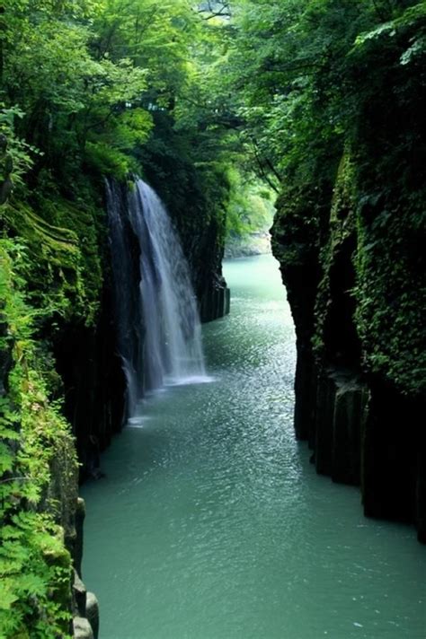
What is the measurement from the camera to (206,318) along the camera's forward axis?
31734mm

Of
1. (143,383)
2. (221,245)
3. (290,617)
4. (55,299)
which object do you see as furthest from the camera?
(221,245)

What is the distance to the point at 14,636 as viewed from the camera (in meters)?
3.54

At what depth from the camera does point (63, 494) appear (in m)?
6.28

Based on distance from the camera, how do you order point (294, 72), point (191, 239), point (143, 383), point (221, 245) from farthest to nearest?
point (221, 245), point (191, 239), point (143, 383), point (294, 72)

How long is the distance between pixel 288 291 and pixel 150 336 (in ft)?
22.2

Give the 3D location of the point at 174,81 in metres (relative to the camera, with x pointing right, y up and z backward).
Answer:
(-1.34, 8.37, -22.22)

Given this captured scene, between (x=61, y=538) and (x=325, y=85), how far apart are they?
30.5ft

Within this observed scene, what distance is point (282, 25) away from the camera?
12.5m

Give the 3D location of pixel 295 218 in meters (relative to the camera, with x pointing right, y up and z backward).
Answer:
(1.95, 2.40, -15.03)

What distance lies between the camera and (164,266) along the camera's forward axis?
75.9ft

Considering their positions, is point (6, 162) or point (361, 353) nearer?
point (6, 162)

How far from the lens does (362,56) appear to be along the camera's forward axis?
10.2 m

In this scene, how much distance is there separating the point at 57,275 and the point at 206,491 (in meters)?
5.15

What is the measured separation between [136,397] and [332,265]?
8.27m

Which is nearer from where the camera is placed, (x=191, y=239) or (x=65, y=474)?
(x=65, y=474)

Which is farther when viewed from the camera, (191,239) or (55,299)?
(191,239)

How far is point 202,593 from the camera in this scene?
359 inches

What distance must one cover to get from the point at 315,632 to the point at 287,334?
2048cm

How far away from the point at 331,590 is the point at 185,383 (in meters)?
12.1

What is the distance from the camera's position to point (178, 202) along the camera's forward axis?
86.3 feet

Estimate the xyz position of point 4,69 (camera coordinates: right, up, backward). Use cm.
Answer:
(-385, 463, -1170)

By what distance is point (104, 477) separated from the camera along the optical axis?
43.3 feet
